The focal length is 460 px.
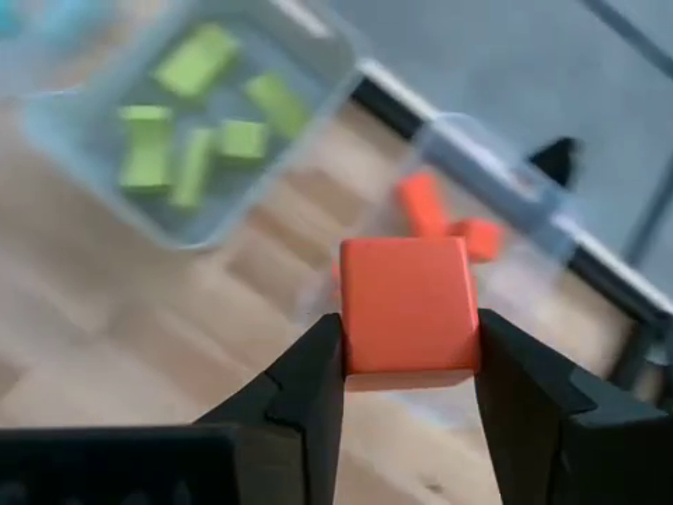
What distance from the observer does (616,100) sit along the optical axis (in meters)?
1.455

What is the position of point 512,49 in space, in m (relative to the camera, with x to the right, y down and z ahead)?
(0.564, -0.648, 1.414)

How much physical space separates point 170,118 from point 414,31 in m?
1.199

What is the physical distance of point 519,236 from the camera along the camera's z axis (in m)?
0.413

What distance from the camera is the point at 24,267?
0.342 metres

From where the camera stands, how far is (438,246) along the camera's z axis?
4.22 inches

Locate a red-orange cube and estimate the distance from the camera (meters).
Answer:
[407, 305], 0.100 meters

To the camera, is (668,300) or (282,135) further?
(668,300)

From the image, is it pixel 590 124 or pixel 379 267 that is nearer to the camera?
pixel 379 267

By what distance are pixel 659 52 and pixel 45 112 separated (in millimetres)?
1914

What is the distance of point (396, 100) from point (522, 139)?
1125 millimetres

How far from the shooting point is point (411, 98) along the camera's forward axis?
0.400m

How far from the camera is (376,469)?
1.194 ft

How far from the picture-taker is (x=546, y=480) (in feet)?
0.210

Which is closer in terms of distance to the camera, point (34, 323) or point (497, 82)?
point (34, 323)

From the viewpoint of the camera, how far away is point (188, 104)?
14.54 inches

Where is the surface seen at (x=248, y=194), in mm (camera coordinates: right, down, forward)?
(-71, -47, 374)

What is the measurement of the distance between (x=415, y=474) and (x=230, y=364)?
176 mm
